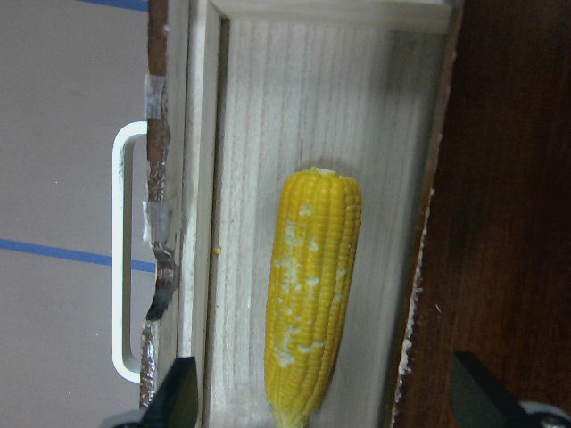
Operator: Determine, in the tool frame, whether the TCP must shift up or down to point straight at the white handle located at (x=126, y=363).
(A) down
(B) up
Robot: A
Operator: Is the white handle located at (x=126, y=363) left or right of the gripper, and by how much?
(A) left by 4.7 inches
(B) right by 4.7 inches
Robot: A
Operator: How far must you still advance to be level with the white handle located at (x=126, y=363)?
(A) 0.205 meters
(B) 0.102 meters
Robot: B
